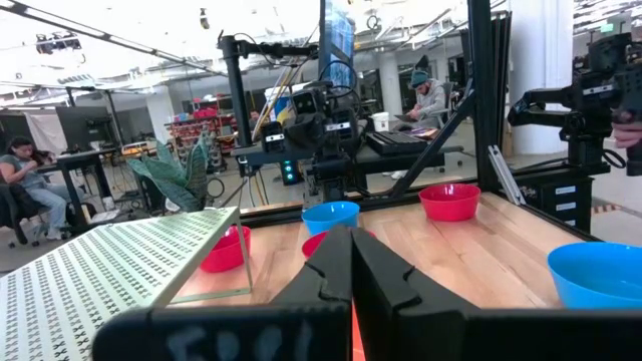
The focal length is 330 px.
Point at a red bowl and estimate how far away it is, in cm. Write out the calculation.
Pixel: (457, 207)
Opposite edges: (421, 202), (476, 202)
Span in the image = 476 − 421 = 55 px
True span ≈ 11.6 cm
Distance from the camera = focal length × true span / span in the image = 330 × 11.6 / 55 = 69.6 cm
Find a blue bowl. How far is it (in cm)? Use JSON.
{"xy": [596, 267], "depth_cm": 42.3}
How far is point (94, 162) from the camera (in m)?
4.14
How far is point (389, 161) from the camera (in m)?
1.14
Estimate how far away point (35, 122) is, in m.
4.18
